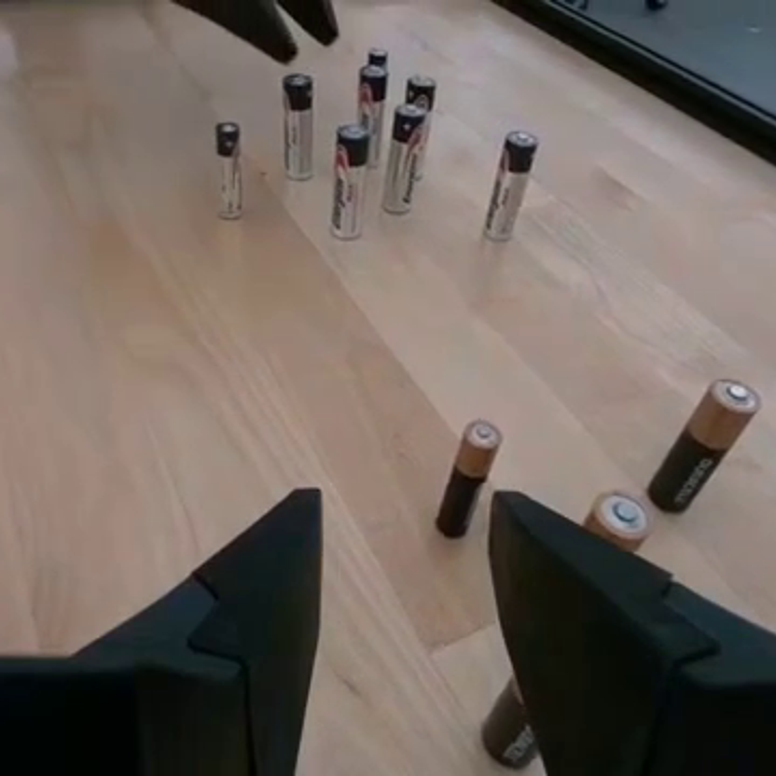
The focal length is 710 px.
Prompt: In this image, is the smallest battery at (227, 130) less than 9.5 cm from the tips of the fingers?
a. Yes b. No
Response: b. No

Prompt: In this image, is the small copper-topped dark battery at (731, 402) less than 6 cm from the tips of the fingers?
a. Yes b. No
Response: b. No

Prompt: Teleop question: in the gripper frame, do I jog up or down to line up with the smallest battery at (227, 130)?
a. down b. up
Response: b. up

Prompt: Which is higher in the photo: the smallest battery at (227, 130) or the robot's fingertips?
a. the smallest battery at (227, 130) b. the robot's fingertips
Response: a. the smallest battery at (227, 130)

